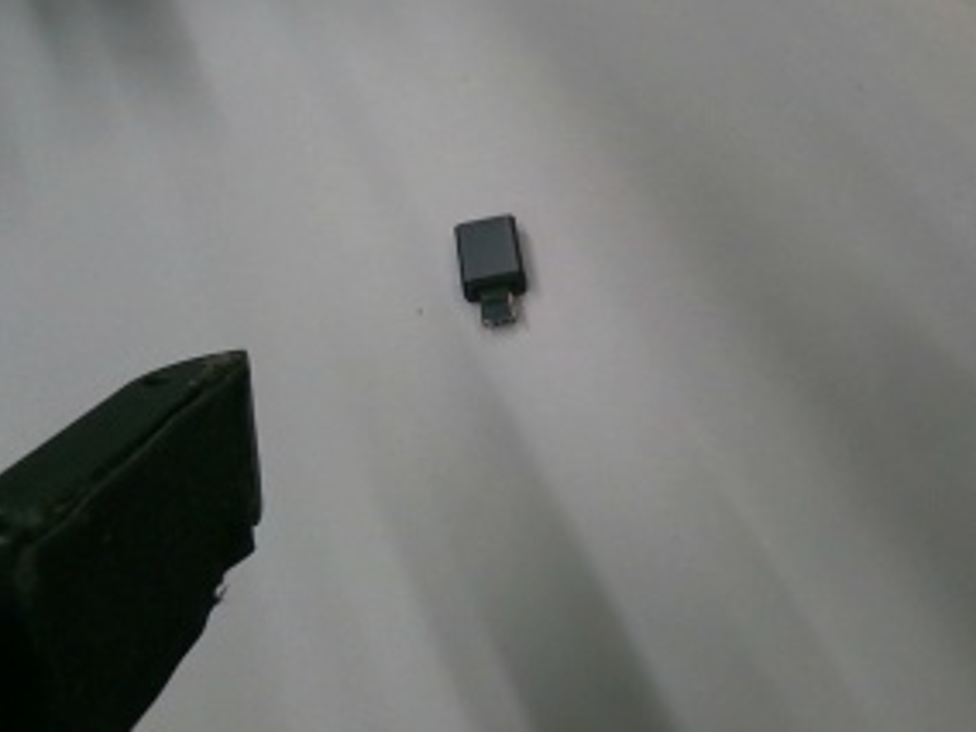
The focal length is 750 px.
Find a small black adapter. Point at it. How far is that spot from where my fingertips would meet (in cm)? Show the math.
Where the fingertips would meet: at (604, 362), depth ≈ 11.2 cm
Small black adapter: at (489, 242), depth ≈ 17.3 cm
Forward = object depth - fingertip depth = 17.3 - 11.2 = 6.1 cm
Right of the fingertips ≈ -2.2 cm
Down from the fingertips ≈ -2.4 cm
Distance = sqrt(forward^2 + right^2 + down^2) = sqrt(6.1^2 + (-2.2)^2 + (-2.4)^2) = 6.9 cm
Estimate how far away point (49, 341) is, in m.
0.180
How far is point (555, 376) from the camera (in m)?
0.164
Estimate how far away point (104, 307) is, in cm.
18.3
